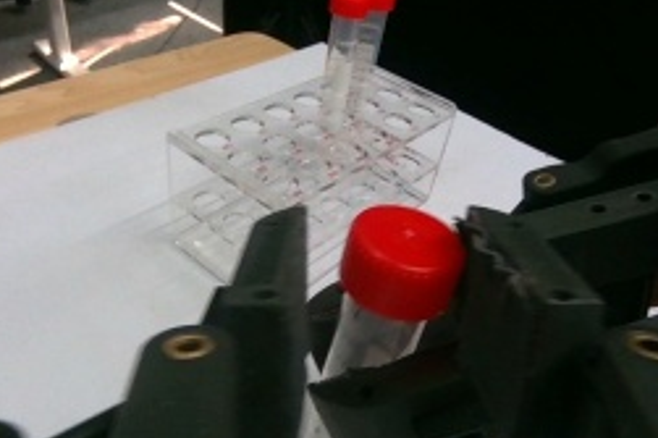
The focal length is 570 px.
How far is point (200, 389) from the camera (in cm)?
6.2
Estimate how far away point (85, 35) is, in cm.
188.9
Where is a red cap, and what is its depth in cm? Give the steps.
Pixel: (405, 253)
Opposite edges: (348, 245), (457, 282)
Size in pixels = √((457 - 348)² + (282 - 245)²) = 115 px
Real size ≈ 2.0 cm
Distance = focal length · real size / size in pixels = 570 · 2.0 / 115 = 9.9 cm
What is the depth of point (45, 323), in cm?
27.2
